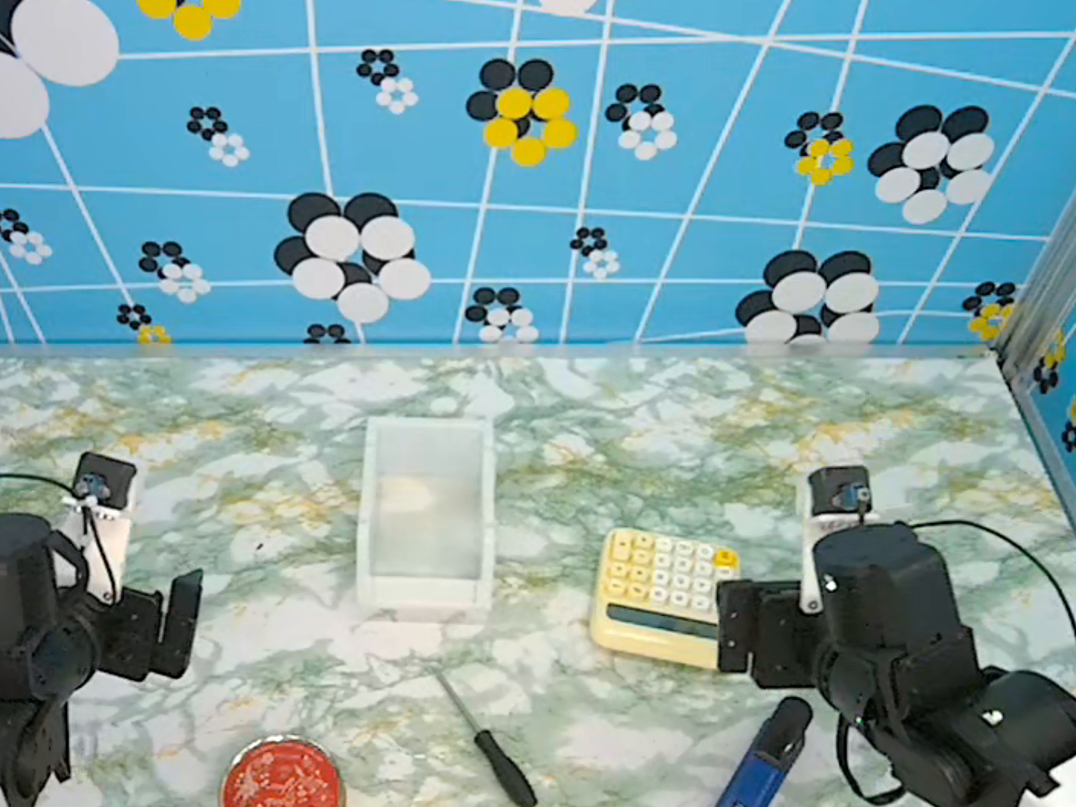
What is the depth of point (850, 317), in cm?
124.1
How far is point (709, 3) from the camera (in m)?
0.972
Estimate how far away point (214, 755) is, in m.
0.936
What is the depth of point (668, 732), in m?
0.950
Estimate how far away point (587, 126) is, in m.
1.063
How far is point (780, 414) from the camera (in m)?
1.166
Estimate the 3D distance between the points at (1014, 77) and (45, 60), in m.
0.869
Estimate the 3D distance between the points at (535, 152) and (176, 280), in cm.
40.1
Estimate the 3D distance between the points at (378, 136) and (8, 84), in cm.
33.9
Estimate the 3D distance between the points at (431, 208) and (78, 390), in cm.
41.9
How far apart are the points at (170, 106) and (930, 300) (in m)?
0.816
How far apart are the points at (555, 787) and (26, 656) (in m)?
0.477
